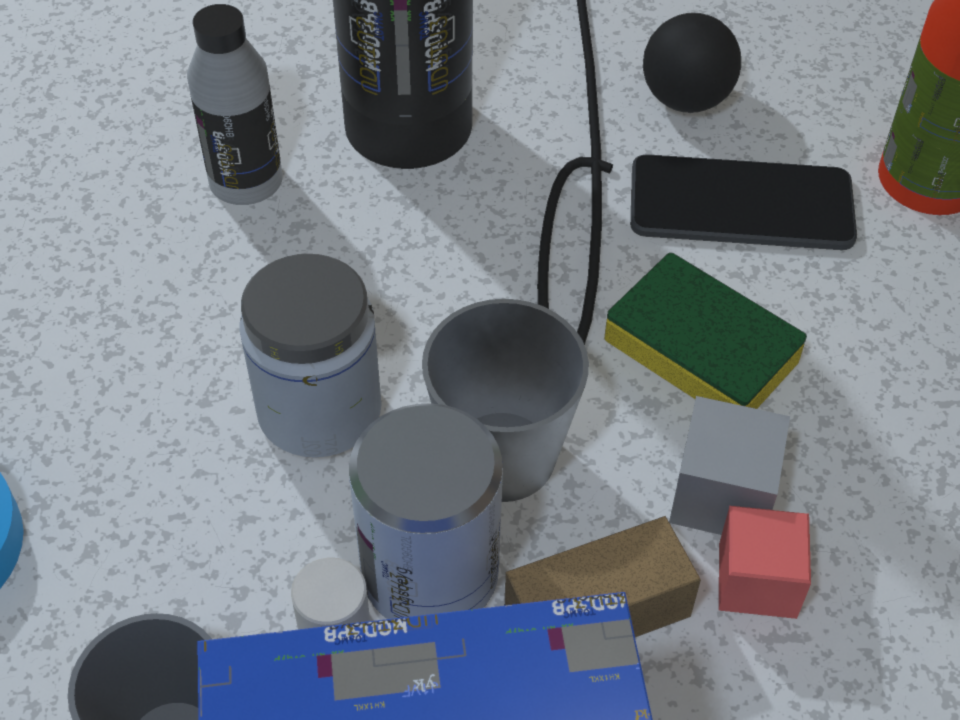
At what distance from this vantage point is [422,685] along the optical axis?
50.4 centimetres

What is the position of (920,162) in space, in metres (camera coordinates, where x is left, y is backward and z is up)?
(-0.280, -0.903, 0.125)

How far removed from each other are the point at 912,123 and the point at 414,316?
0.34m

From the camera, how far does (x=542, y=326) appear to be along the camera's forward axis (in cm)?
77.2

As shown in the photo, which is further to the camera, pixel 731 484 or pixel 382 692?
pixel 731 484

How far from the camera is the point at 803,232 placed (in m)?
0.91

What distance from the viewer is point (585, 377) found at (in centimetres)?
73.9

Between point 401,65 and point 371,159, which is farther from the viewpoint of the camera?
point 371,159

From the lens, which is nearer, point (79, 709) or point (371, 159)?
point (79, 709)

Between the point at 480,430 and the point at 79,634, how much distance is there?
24.3cm

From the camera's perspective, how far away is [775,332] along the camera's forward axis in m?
0.84

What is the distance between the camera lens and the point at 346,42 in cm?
88.8

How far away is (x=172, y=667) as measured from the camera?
696mm

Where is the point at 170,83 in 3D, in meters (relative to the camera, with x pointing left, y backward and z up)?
(0.218, -1.002, 0.195)

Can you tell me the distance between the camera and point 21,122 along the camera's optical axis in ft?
3.21

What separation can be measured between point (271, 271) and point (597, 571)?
23.4cm

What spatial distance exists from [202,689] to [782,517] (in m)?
0.35
